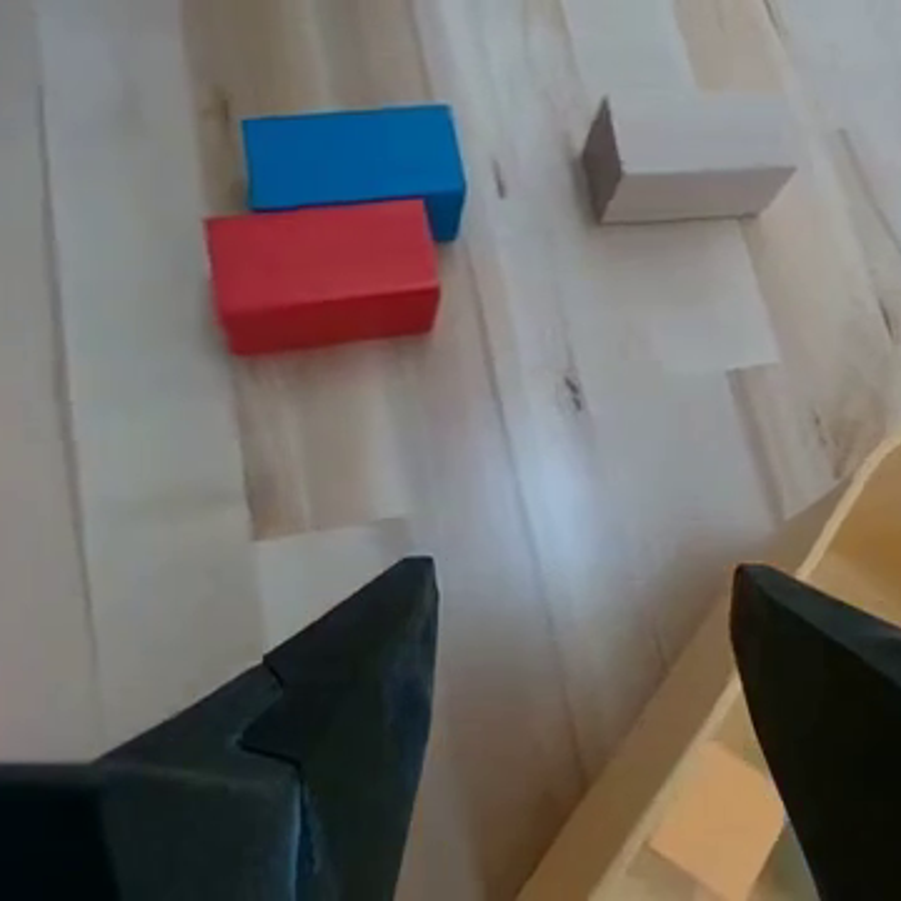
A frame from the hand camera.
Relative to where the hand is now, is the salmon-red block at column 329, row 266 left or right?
Left

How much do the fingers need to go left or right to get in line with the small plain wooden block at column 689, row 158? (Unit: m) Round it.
0.04 m right

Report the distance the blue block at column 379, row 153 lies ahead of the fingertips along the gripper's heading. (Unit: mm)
150 mm

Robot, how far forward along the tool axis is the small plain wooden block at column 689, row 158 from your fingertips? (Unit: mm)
170 mm

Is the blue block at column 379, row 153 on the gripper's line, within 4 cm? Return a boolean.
False

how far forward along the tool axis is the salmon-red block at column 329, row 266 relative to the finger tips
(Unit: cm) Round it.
13 cm

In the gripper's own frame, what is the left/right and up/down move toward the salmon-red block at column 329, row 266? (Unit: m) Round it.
0.06 m left; 0.03 m up

